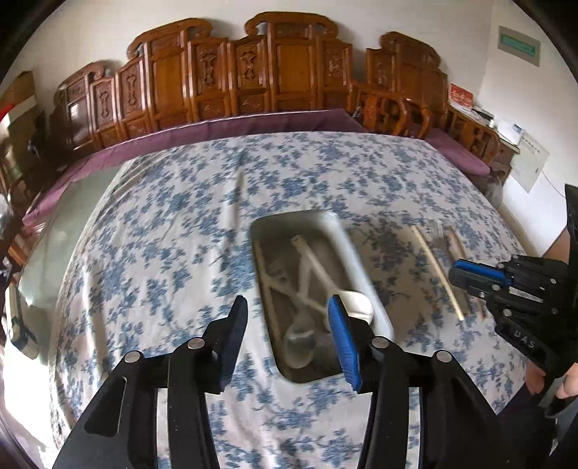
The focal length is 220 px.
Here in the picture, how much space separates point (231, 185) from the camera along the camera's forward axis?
423 mm

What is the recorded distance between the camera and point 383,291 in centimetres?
28.2

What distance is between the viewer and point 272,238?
31.4 centimetres

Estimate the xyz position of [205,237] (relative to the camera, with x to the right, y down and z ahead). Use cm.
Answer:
(-13.3, -1.2, 33.6)

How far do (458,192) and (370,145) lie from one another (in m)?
0.29

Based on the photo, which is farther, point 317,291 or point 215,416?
point 317,291

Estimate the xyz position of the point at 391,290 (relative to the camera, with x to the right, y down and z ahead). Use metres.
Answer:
(0.144, 0.063, 0.283)

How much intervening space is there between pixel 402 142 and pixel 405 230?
0.45 meters

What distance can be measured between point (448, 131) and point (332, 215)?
5.228 feet

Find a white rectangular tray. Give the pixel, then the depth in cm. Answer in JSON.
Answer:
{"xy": [355, 259], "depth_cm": 25.3}

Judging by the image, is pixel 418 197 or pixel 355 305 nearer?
pixel 355 305

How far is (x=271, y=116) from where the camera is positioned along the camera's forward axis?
39.15 inches

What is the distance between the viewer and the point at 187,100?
93.6cm

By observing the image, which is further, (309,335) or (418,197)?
(418,197)

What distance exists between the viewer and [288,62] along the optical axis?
0.90m

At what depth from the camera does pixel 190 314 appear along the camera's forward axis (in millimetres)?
255

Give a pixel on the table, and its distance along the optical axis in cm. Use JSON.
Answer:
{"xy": [180, 202], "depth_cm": 39.2}

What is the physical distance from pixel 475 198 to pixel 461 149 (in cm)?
83.7

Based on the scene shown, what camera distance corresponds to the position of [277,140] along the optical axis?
1.843 ft
